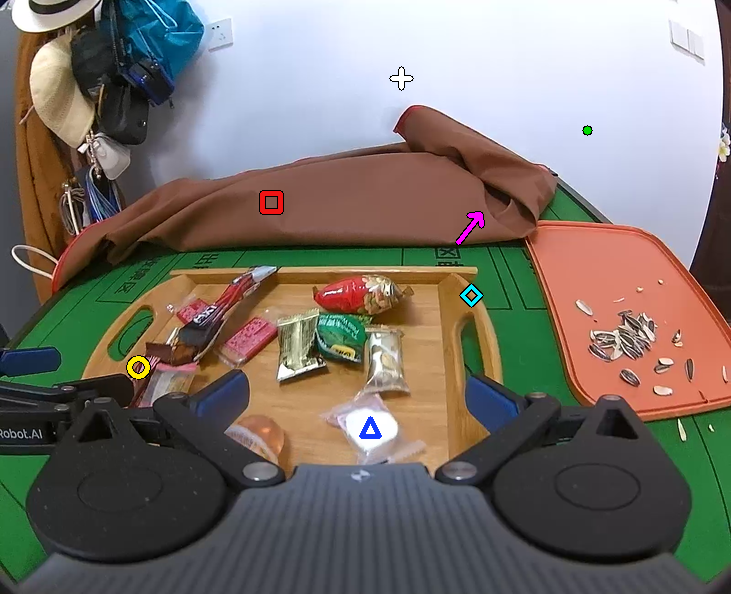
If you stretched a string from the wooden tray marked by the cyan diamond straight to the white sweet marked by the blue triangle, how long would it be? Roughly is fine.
roughly 154 millimetres
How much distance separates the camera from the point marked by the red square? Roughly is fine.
roughly 482 millimetres
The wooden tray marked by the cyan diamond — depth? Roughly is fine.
roughly 295 millimetres
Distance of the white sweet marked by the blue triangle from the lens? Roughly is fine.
roughly 205 millimetres
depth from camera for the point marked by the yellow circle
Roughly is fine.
roughly 264 millimetres
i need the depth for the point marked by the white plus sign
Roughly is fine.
roughly 784 millimetres
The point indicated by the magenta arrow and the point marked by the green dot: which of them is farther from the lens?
the point marked by the green dot
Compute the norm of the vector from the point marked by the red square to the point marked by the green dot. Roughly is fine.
roughly 912 millimetres
